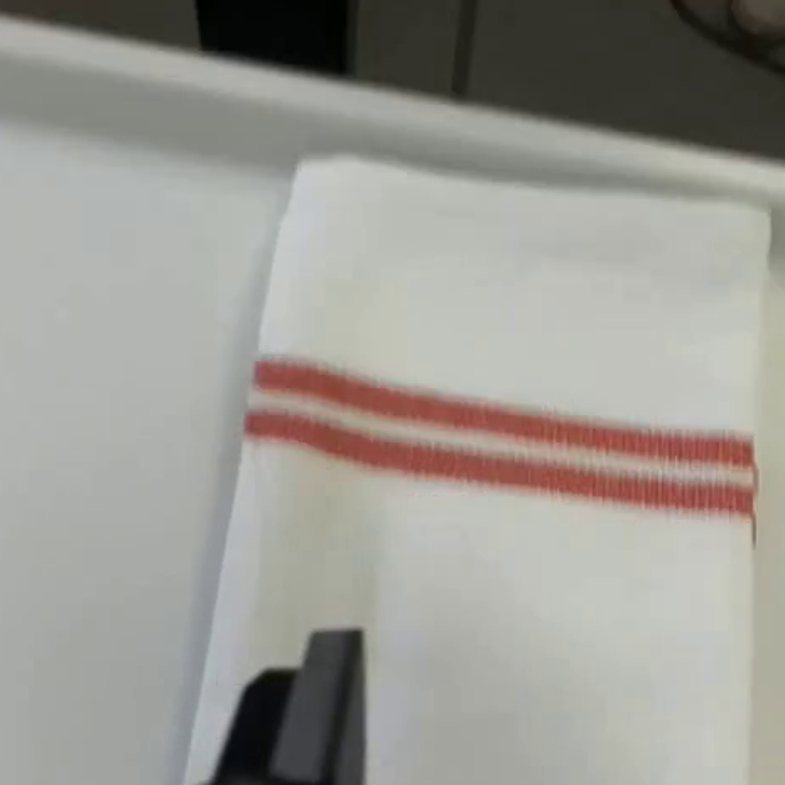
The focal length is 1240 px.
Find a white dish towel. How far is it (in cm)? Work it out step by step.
Location: (495, 475)
Edges: (228, 531), (751, 590)
Size in the image = sqrt((751 - 228)^2 + (590 - 531)^2) = 526 px
Physical size ≈ 13.9 cm
Depth = focal length * physical size / size in the image = 1240 * 13.9 / 526 = 32.8 cm
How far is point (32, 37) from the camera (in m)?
0.362
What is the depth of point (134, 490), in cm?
33.8
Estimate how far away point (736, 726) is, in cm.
32.0
